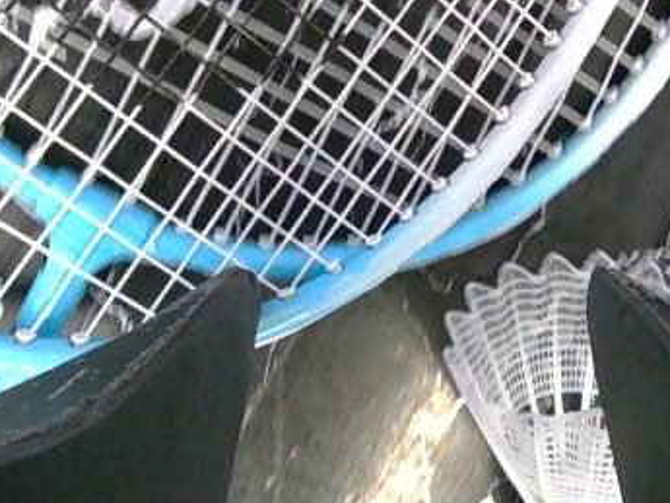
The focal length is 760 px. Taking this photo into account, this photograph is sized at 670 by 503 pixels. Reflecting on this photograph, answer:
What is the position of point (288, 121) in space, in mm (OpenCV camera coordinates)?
(-9, -27, 160)

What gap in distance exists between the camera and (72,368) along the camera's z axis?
10.1 centimetres

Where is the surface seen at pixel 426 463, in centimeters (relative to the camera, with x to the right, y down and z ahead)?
(2.3, 5.3, 19.4)

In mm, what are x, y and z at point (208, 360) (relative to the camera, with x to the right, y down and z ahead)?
(-19, 16, 121)

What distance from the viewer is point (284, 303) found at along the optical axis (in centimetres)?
16.6

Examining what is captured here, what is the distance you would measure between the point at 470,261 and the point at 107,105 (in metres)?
0.087

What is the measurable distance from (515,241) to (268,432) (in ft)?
0.242

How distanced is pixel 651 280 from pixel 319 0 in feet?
0.359

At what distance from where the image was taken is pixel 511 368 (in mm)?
180

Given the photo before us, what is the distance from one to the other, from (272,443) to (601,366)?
0.084m

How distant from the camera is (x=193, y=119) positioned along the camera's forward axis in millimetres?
159

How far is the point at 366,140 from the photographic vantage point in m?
0.163

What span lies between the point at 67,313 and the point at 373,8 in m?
0.089

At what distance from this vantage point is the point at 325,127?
0.161m

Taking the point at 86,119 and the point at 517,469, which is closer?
the point at 86,119

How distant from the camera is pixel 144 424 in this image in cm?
9.6

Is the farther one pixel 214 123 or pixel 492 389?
pixel 492 389

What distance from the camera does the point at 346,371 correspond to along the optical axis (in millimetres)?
184

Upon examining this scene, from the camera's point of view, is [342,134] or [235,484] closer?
[342,134]

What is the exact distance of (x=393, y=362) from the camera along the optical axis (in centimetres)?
18.5
